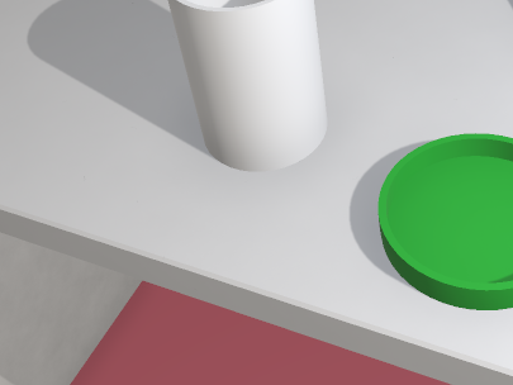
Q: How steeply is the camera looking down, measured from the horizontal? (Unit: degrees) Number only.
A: 47
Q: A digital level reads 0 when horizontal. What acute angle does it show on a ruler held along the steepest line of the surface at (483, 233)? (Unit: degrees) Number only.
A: 0
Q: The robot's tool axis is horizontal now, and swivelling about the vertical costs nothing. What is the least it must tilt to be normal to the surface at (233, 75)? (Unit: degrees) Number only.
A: 0
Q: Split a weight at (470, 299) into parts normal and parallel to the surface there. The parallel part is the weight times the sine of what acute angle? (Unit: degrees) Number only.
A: 87
